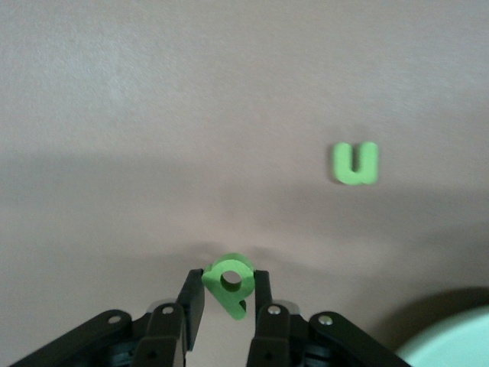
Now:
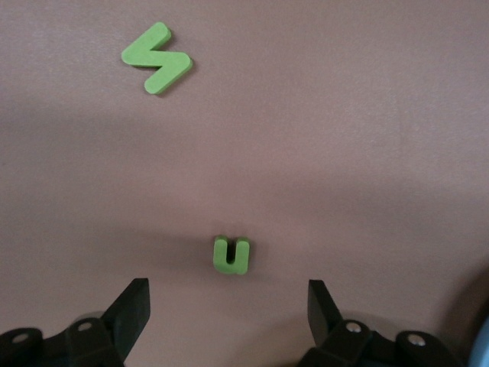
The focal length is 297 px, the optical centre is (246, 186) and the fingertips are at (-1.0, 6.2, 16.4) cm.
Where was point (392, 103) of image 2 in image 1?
out of view
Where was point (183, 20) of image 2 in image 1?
out of view
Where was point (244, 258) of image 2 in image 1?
[372, 162]
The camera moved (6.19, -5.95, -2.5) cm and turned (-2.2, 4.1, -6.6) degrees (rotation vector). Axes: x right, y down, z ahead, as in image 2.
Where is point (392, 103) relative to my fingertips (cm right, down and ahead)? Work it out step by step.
In image 1: out of view, so can't triangulate
Estimated depth ~ 18.5 cm
Right of the camera = (x - centre x) * depth / focal length = (392 - 246) * 18.5 / 297 = 9.1 cm
Down from the camera = (y - centre y) * depth / focal length = (103 - 186) * 18.5 / 297 = -5.2 cm
From the fingertips = (right, down, depth) - fingertips = (9.1, -5.2, 18.5) - (-1.0, 6.2, 16.4) = (10.1, -11.4, 2.1) cm
Would the fingertips close on that exact spot? no
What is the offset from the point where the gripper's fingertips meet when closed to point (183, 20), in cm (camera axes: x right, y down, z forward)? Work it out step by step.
In image 1: out of view, so can't triangulate
Estimated depth ~ 17.3 cm
Right of the camera = (x - centre x) * depth / focal length = (183 - 246) * 17.3 / 297 = -3.7 cm
Down from the camera = (y - centre y) * depth / focal length = (20 - 186) * 17.3 / 297 = -9.7 cm
From the fingertips = (right, down, depth) - fingertips = (-3.7, -9.7, 17.3) - (-1.0, 6.2, 16.4) = (-2.7, -15.9, 0.9) cm
Would the fingertips close on that exact spot? no
